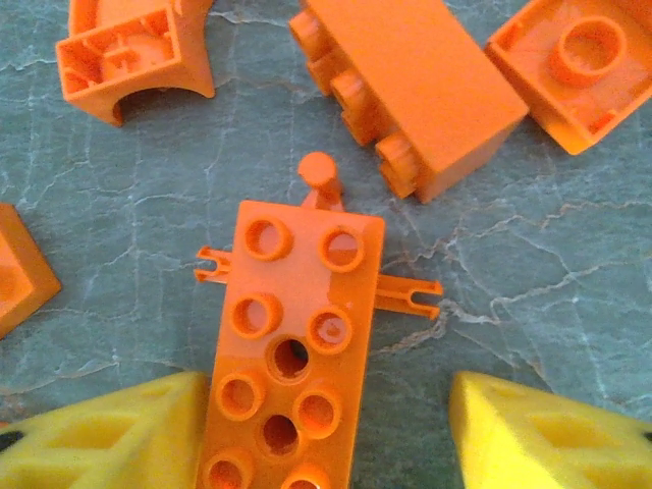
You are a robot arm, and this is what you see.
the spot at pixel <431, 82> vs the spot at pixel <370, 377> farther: the spot at pixel <370, 377>
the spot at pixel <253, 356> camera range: 0.083 meters
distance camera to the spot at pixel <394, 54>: 0.071 meters
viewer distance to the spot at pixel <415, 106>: 0.070 meters
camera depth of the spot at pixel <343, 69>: 0.081 meters
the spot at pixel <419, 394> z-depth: 0.095 meters
